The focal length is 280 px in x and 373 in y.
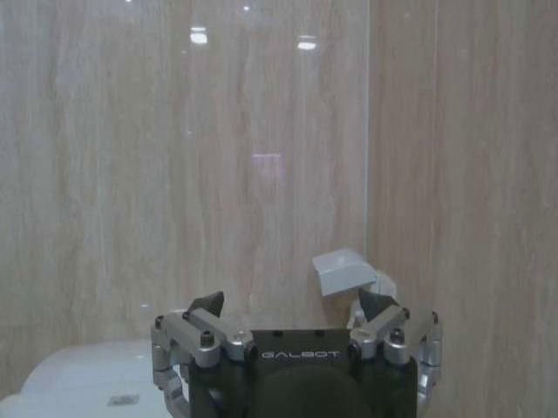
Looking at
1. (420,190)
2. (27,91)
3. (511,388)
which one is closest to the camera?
(511,388)

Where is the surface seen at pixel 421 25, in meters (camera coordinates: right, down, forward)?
(0.219, -0.219, 0.437)

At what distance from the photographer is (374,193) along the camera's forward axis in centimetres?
59.9

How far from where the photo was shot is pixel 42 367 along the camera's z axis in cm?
49.6

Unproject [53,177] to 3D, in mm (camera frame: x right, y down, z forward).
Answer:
(-459, -56, 575)

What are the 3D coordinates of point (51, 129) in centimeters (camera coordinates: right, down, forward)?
(-46.4, -12.9, 57.5)

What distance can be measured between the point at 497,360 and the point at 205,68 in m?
0.607

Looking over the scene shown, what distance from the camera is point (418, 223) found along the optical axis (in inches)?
17.33

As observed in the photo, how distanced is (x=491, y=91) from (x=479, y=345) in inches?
8.27

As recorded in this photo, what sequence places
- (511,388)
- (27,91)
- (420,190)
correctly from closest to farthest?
(511,388) < (420,190) < (27,91)

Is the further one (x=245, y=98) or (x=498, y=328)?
(x=245, y=98)

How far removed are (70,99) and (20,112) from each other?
94mm

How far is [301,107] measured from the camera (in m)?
0.630

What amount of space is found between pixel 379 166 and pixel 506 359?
34.6cm

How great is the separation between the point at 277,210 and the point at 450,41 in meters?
0.380

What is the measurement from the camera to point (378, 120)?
22.93 inches

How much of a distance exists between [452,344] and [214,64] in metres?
0.570

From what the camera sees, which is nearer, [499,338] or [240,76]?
[499,338]

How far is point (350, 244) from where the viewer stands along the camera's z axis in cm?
64.4

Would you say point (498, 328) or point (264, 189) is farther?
point (264, 189)

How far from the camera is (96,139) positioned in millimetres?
584

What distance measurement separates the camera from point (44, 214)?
0.572 metres

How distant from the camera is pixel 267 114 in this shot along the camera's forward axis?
0.622 metres
